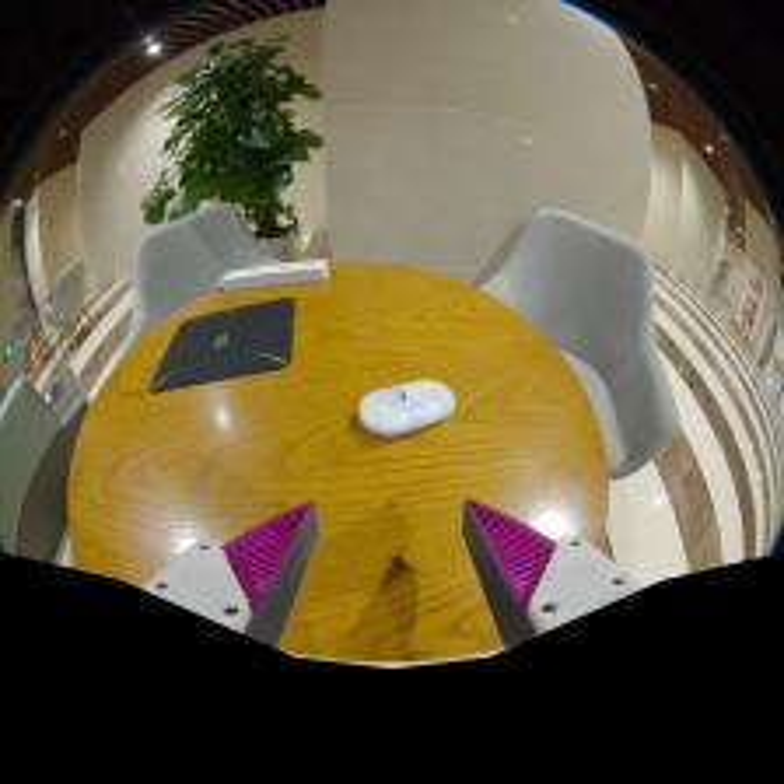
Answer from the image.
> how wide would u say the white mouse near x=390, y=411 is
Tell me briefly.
The white mouse near x=390, y=411 measures 1.9 in across.
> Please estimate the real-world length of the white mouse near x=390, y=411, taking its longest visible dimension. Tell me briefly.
A ruler laid along the white mouse near x=390, y=411 would read about 4.1 in.
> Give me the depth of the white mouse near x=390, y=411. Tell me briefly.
Seen from the camera, the white mouse near x=390, y=411 lies at a depth of 12.3 in.
